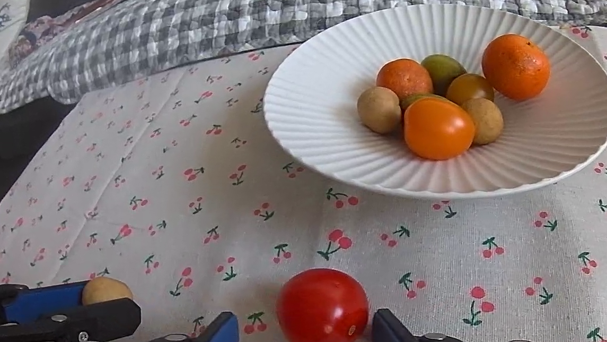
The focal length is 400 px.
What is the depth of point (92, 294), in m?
0.174
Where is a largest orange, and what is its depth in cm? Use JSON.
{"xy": [516, 66], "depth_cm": 19.1}
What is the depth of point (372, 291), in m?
0.179
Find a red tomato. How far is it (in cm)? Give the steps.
Pixel: (322, 306)
Opposite edges: (289, 279), (353, 340)
Size in pixels = √((353 - 289)² + (340 - 279)²) = 88 px
Physical size ≈ 3.6 cm
Depth = focal length × physical size / size in pixels = 400 × 3.6 / 88 = 16.4 cm
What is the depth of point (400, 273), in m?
0.181
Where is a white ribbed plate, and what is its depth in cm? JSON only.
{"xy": [557, 131], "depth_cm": 17.7}
